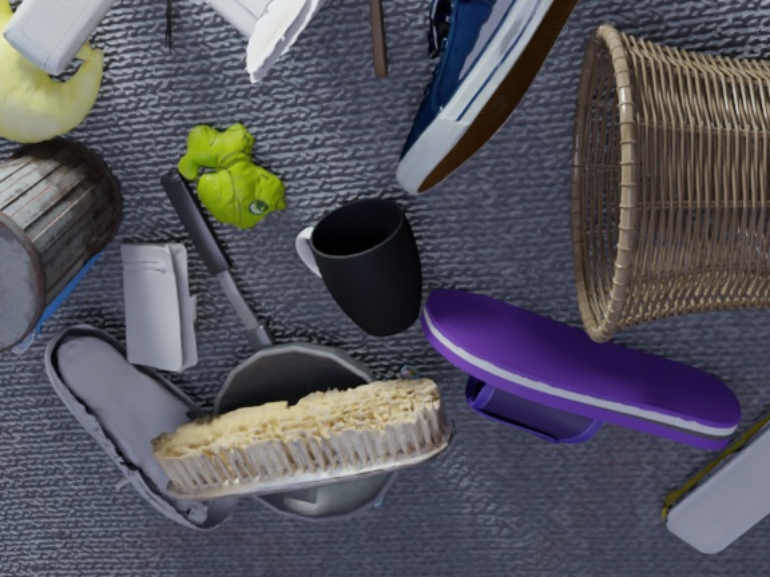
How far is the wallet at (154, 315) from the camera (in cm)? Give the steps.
Edge pixels: (156, 244), (163, 371)
Physical span parallel to the image plane ≈ 11.5 cm
Span in the image = √((163 − 156)² + (371 − 244)²) = 127 px
Focal length ≈ 1230 px
Depth = focal length × physical span ÷ span in the image = 1230 × 11.5 ÷ 127 = 111.4 cm
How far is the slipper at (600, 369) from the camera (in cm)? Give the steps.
Edge pixels: (421, 320), (736, 429)
Physical span parallel to the image plane ≈ 28.0 cm
Span in the image = √((736 − 421)² + (429 − 320)²) = 333 px
Depth = focal length × physical span ÷ span in the image = 1230 × 28.0 ÷ 333 = 103.4 cm
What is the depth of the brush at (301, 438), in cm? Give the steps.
Edge pixels: (162, 471), (443, 413)
Physical span parallel to the image plane ≈ 24.9 cm
Span in the image = √((443 − 162)² + (471 − 413)²) = 287 px
Depth = focal length × physical span ÷ span in the image = 1230 × 24.9 ÷ 287 = 106.7 cm
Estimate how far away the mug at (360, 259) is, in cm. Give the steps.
Edge pixels: (333, 209), (411, 325)
Physical span parallel to the image plane ≈ 12.0 cm
Span in the image = √((411 − 333)² + (325 − 209)²) = 140 px
Depth = focal length × physical span ÷ span in the image = 1230 × 12.0 ÷ 140 = 105.4 cm
